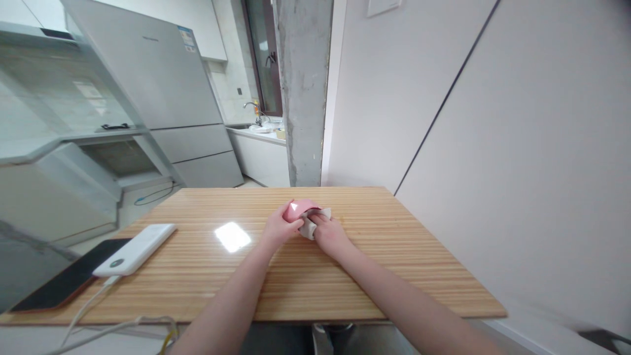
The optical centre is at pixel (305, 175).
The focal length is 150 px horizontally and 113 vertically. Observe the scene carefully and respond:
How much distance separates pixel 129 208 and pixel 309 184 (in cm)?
217.1

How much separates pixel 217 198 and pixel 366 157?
709mm

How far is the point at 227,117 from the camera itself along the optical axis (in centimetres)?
231.6

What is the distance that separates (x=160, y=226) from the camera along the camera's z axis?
41.9 centimetres

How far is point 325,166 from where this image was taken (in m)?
0.840

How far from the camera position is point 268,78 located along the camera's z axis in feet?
5.620

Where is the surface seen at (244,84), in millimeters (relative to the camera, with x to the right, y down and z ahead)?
(-749, -1478, 1862)

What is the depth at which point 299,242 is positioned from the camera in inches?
14.81

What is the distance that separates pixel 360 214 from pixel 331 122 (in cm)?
52.3

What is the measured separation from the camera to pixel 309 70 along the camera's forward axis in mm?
578

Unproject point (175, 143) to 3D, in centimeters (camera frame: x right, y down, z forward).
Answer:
(-108.4, -35.6, 126.8)

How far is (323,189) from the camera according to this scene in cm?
62.9

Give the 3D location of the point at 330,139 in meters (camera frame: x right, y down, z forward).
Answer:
(0.119, -0.229, 0.737)

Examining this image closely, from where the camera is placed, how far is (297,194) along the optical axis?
0.615 meters

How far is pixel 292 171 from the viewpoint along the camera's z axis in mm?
990

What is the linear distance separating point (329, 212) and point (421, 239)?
0.853 ft

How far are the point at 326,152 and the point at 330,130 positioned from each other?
0.485ft
